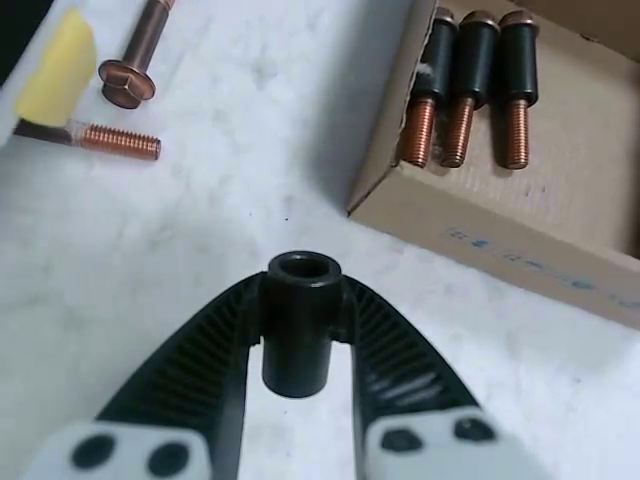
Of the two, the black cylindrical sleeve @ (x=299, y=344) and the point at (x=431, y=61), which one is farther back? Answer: The point at (x=431, y=61) is the farther one.
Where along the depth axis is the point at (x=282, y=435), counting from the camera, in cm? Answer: 15.7 cm.
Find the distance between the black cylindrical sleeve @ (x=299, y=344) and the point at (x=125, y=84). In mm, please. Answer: It's about 118 mm.
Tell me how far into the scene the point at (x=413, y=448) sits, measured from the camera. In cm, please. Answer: The depth is 7.5 cm.
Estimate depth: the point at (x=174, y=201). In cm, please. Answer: Roughly 17.6 cm from the viewpoint.
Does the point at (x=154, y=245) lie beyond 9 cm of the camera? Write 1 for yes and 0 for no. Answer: 1
